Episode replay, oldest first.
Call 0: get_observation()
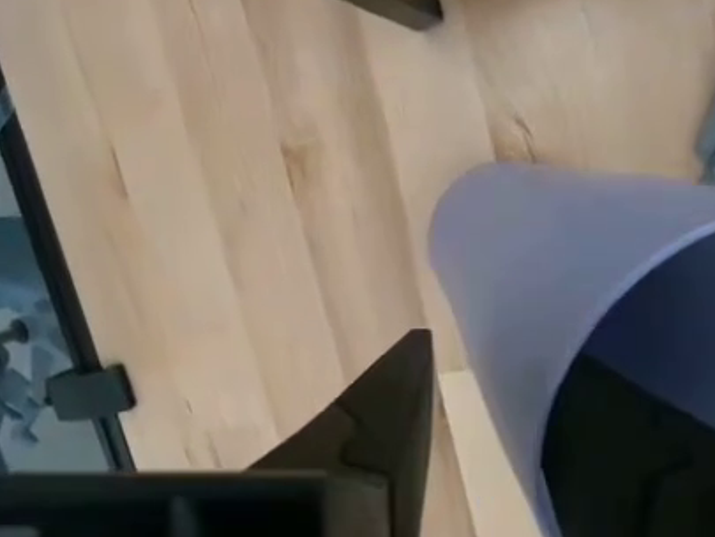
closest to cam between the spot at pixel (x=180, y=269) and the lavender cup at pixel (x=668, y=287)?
The lavender cup at pixel (x=668, y=287), I think.

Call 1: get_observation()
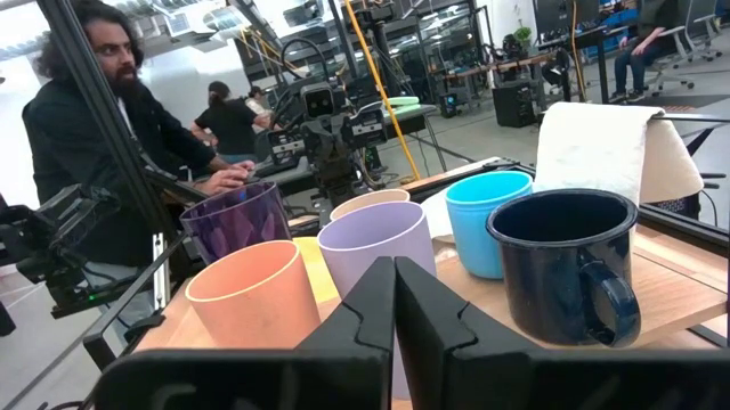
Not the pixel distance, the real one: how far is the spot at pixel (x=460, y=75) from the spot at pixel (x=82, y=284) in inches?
Straight line: 214.0 in.

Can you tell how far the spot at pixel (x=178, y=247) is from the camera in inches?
I'd estimate 30.5 in.

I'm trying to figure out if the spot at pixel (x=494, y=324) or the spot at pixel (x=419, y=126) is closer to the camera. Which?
Looks like the spot at pixel (x=494, y=324).

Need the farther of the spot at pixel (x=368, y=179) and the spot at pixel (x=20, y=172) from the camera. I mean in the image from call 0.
The spot at pixel (x=20, y=172) is more distant.

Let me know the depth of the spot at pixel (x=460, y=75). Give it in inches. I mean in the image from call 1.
The camera is 212.1 in from the spot at pixel (x=460, y=75).

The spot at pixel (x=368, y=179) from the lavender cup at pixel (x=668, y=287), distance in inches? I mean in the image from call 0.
It's about 5.2 in.

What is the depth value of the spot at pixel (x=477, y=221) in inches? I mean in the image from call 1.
Depth: 13.9 in.

